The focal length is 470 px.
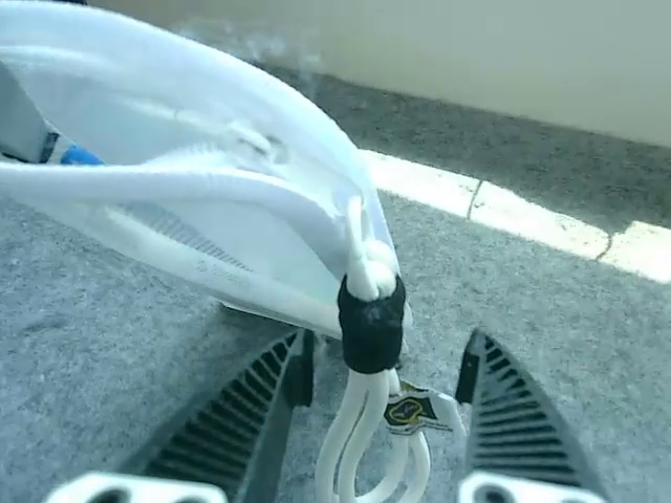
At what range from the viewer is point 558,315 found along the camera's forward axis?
28.4cm

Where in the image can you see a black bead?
(370, 315)

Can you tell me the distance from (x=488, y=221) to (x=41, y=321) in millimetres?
310

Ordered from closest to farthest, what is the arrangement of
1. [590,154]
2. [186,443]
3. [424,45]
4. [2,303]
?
1. [186,443]
2. [2,303]
3. [590,154]
4. [424,45]

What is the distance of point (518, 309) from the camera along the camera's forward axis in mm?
289

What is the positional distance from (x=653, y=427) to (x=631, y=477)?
0.031m

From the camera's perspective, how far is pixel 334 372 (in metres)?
0.268

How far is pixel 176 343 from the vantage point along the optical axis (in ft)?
0.951

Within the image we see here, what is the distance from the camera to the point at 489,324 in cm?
28.3

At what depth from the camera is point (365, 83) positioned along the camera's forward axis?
0.503 m

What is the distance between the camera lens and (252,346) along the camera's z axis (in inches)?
11.17

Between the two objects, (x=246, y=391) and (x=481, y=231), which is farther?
(x=481, y=231)

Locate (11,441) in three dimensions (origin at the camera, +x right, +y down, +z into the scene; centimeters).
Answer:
(-18.2, 10.3, 25.4)

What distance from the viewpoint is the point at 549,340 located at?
0.896 ft

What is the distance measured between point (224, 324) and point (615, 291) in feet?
0.798

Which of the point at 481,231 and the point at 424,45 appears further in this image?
the point at 424,45

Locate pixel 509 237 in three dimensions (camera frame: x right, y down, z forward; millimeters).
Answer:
(113, -10, 330)

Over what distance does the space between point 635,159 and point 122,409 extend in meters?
0.405
